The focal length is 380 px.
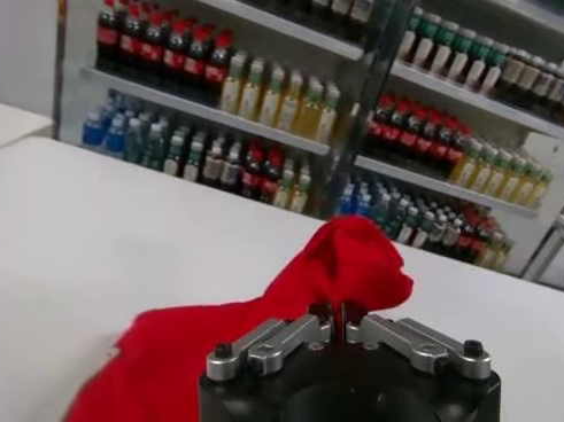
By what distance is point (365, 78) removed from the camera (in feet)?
4.064

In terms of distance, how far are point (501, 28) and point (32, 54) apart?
2.113m

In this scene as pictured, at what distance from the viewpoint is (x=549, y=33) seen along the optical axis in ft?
4.565

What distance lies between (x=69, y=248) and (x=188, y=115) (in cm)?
125.8

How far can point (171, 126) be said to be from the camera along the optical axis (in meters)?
1.538

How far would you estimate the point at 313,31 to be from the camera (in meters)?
1.256

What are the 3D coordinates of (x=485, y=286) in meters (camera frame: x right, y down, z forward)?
(0.369, 0.136, 0.655)

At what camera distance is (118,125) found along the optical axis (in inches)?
55.59

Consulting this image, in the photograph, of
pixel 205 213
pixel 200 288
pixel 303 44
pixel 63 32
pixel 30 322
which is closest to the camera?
pixel 30 322

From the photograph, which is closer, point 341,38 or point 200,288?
point 200,288

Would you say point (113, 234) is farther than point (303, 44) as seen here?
No

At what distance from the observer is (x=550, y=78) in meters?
1.362

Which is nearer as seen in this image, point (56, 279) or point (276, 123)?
point (56, 279)

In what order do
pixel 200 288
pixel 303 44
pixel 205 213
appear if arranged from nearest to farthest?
pixel 200 288 < pixel 205 213 < pixel 303 44

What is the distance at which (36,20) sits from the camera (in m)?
1.820

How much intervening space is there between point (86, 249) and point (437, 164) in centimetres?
137.6

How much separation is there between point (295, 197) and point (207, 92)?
1.675 feet

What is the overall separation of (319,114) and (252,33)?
471mm

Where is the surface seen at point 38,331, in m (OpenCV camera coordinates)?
(-0.206, 0.103, 0.335)

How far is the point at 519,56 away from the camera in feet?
4.402

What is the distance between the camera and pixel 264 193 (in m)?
1.515

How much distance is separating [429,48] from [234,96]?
716 millimetres

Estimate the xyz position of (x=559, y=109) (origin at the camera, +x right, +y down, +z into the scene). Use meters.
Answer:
(1.109, -0.406, 1.420)
